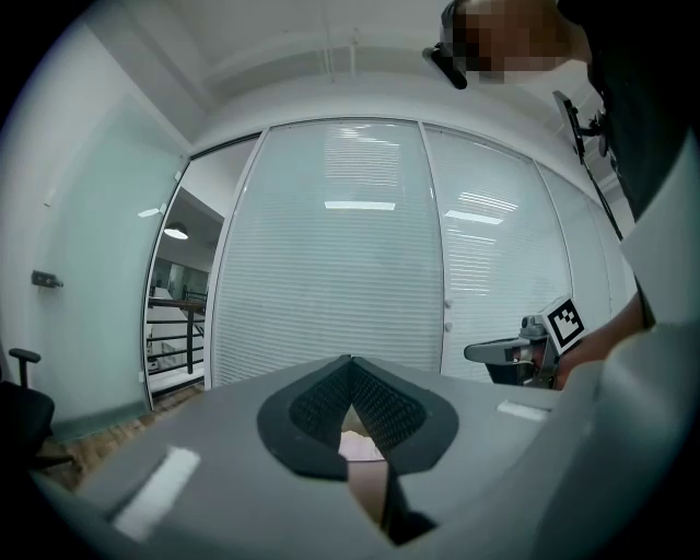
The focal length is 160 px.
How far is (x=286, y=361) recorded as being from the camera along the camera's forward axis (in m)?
0.678

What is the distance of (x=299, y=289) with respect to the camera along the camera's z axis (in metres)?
0.735

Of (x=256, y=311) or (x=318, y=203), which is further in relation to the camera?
(x=318, y=203)

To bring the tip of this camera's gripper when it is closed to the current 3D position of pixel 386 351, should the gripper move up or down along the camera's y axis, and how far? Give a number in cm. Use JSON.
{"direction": "down", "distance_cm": 26.4}

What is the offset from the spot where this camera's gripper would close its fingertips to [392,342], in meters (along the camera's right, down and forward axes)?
(0.174, 0.227, 0.562)

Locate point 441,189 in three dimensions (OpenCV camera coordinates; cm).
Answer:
(51.3, -49.6, 79.4)

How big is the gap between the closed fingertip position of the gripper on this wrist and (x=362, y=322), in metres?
0.603

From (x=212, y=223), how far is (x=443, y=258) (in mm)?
2988

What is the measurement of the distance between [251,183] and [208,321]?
0.854 metres

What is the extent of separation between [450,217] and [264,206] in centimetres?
101.2

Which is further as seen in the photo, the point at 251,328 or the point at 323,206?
the point at 323,206

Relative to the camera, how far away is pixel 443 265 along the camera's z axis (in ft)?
2.324

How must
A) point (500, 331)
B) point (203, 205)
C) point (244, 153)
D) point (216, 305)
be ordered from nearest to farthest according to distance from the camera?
1. point (500, 331)
2. point (216, 305)
3. point (244, 153)
4. point (203, 205)

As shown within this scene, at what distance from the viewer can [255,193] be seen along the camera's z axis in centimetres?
85.1

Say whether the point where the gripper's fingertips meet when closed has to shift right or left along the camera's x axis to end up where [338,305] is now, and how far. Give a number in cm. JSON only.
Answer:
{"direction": "left", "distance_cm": 5.7}

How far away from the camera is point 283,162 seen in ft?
2.905

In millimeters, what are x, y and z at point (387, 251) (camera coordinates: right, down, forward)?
(175, -125, 748)

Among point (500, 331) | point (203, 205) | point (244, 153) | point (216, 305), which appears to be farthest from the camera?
point (203, 205)

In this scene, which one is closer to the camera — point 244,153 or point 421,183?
point 421,183

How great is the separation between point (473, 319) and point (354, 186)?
35.23 inches

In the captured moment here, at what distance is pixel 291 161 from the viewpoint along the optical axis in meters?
0.883

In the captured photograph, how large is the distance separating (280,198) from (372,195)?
1.657 feet

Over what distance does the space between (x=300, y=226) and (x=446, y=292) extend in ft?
2.506

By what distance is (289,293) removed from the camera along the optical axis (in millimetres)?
733

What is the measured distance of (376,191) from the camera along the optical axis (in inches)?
31.90

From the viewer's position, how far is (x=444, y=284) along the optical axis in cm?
68.6

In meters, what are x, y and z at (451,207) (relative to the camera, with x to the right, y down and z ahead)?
(0.545, -0.381, 0.769)
